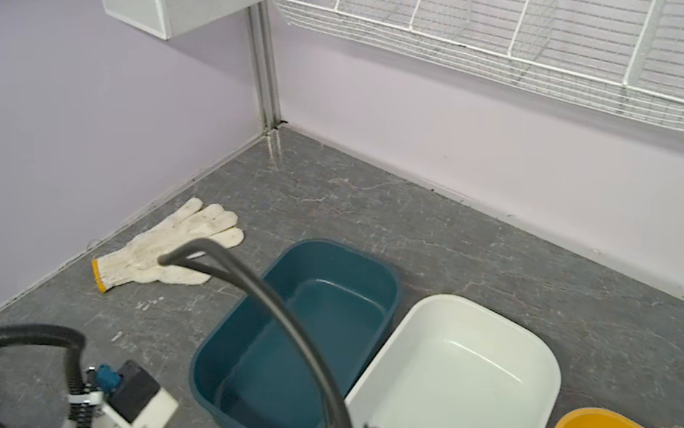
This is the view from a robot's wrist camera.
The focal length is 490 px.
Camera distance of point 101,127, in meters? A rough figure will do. 0.76
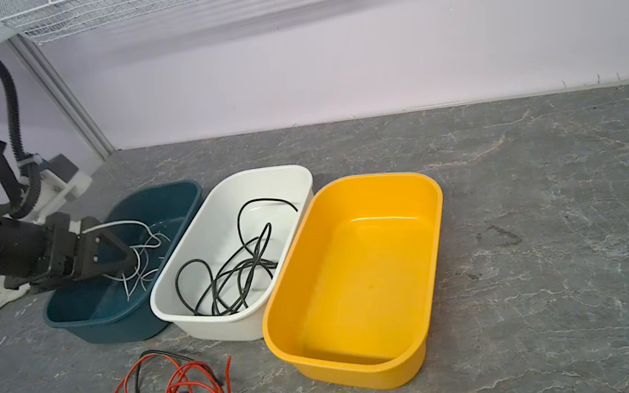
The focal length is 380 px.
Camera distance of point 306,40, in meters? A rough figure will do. 0.72
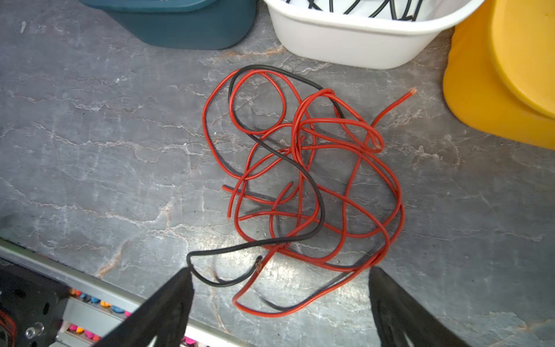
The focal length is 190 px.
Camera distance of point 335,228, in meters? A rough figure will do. 0.17
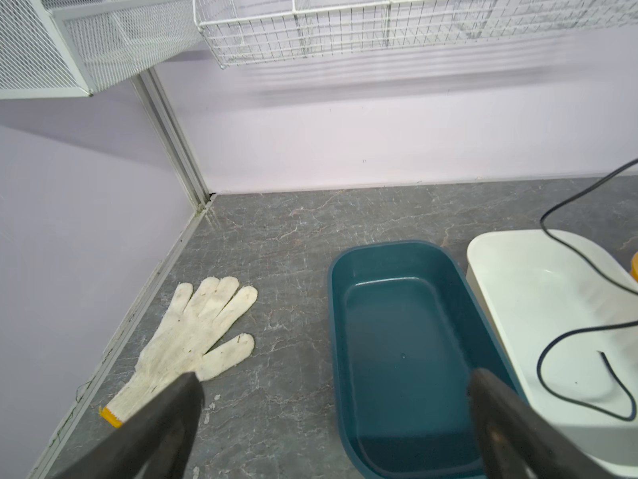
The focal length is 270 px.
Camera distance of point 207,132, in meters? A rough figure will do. 0.59
